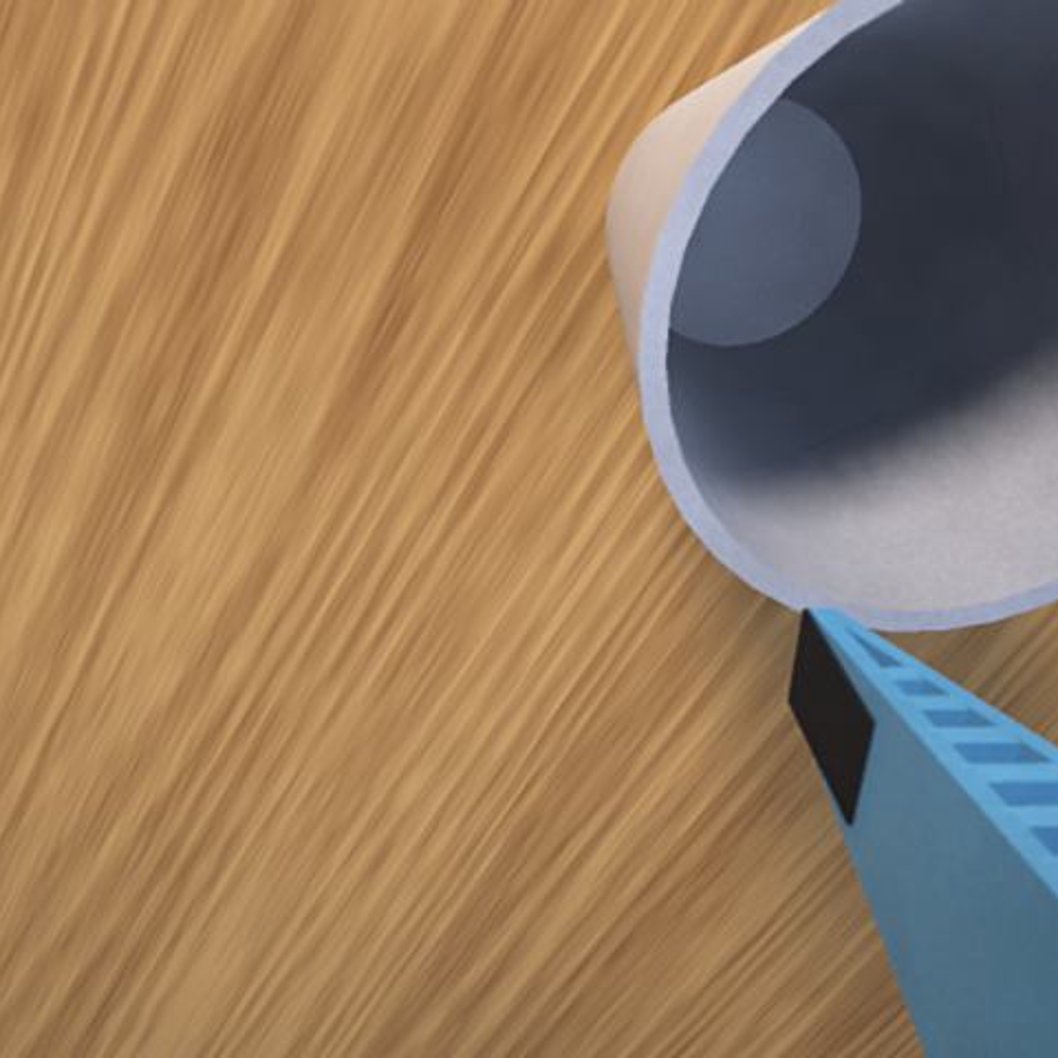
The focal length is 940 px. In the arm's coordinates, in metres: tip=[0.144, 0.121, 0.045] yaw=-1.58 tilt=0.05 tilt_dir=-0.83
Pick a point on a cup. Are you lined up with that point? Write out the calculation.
Cup: pixel (924, 303)
Spot straight below the gripper: (413, 407)
Gap right in the picture ≈ 0.091 m
Gap up in the picture ≈ 0.028 m
Picture right, in the arm's axes = (cos(yaw), sin(yaw)) = (cos(-1.58), sin(-1.58)) = (-0.009, -1.000)
Picture up, in the arm's axes = (-sin(yaw), cos(yaw)) = (1.000, -0.009)
Move = gap right × picture right + gap up × picture up = 0.091 × (-0.009, -1.000) + 0.028 × (1.000, -0.009) = (0.027, -0.091) m
Target = tip + move = (0.144, 0.121) + (0.027, -0.091) = (0.171, 0.030) m
Distance to move = √(0.027² + (-0.091)²) = 0.095 m
Lined up (within 0.02 m)? 0.095 ≥ 0.02, so no
